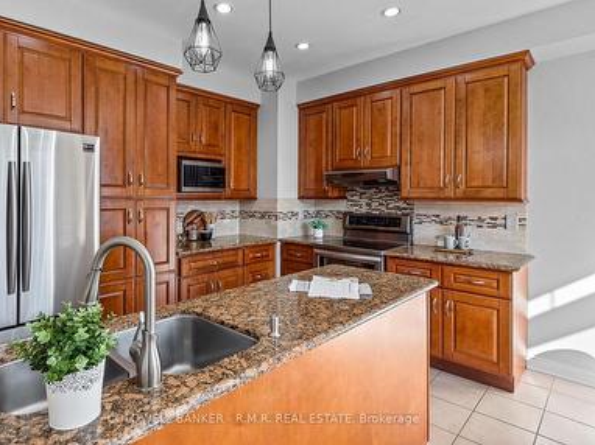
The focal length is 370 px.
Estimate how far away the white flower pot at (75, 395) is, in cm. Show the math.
Edges: (104, 360), (51, 428)
True span ~ 17.9 cm
Span in pixels = sqrt((104 - 51)**2 + (428 - 360)**2) = 86 px
Depth = focal length * true span / span in pixels = 370 * 17.9 / 86 = 77.0 cm
